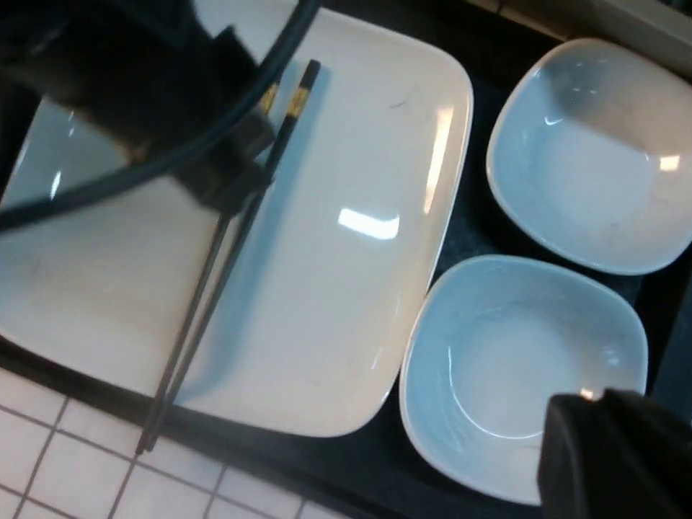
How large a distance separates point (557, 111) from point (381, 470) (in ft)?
0.768

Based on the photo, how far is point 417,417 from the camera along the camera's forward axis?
13.75 inches

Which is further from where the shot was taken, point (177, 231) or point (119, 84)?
point (177, 231)

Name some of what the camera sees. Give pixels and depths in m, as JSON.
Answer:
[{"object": "plate", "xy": [330, 238], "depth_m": 0.379}]

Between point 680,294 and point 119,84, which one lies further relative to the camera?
point 680,294

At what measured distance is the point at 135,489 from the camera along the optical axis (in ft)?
1.174

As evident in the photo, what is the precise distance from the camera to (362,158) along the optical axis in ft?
1.268

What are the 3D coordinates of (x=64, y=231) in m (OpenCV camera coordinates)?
(-0.158, -0.016, 0.373)

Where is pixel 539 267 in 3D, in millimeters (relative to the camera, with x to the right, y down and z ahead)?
(105, 5, 354)

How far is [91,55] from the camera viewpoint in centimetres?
18.2

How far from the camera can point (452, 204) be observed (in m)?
0.376

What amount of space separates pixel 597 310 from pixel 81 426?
0.291 metres

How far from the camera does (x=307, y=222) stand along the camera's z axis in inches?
14.96

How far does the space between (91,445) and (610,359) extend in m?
0.291

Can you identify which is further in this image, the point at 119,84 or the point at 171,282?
the point at 171,282

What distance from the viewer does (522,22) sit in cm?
40.3

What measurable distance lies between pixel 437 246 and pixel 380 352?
6.8 centimetres

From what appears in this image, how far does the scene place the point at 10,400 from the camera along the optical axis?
0.363 m
